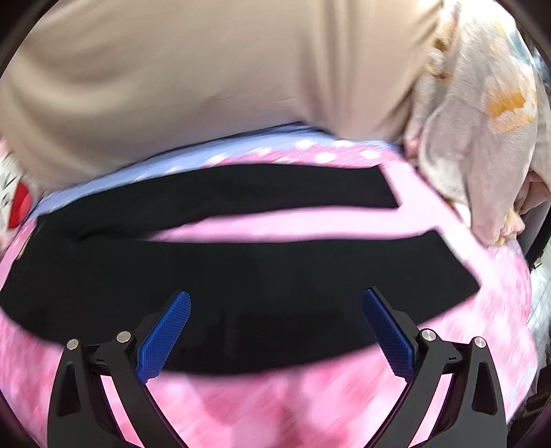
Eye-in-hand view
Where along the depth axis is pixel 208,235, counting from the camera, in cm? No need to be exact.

21

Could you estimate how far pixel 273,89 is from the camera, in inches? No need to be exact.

15

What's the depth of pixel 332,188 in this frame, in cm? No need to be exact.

29

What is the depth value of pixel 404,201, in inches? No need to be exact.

12

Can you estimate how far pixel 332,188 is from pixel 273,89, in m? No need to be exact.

0.27

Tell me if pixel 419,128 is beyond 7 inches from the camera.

yes

